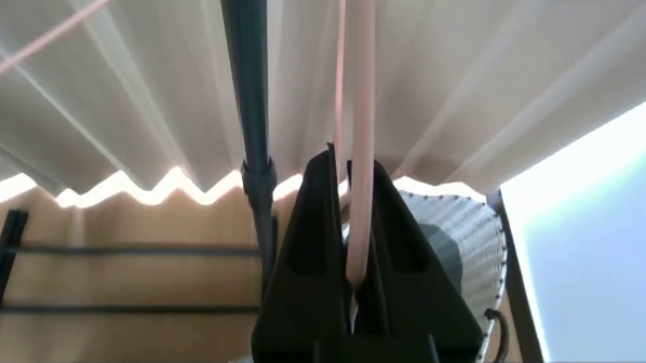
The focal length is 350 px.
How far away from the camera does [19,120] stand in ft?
2.189

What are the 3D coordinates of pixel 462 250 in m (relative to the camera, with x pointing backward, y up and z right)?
(-0.806, -0.157, 0.321)

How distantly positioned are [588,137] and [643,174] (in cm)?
14.4

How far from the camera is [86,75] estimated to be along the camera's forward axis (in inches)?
23.56

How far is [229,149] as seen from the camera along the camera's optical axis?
96.1 centimetres

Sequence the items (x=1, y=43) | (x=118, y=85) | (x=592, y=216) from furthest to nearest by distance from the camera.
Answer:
(x=592, y=216) > (x=118, y=85) > (x=1, y=43)

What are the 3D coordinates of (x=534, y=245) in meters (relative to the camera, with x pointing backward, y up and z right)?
(-1.011, -0.185, 0.609)

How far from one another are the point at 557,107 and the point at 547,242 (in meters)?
0.390

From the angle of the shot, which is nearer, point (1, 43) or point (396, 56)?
point (1, 43)

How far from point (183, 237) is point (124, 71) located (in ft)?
1.729

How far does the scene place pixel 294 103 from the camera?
794 millimetres

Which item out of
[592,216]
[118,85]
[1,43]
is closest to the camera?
[1,43]

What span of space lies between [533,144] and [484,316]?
53.5cm

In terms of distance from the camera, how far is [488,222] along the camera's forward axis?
0.748m

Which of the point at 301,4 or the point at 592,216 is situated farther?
the point at 592,216

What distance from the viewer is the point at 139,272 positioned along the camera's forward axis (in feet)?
3.139

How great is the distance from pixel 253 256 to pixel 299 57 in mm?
610

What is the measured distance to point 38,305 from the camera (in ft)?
2.919

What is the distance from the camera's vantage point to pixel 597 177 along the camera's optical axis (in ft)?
2.698

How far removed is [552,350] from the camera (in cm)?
93.4

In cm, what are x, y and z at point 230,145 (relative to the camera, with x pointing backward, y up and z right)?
(-94.2, 9.8, -24.9)

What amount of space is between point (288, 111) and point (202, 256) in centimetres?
49.9
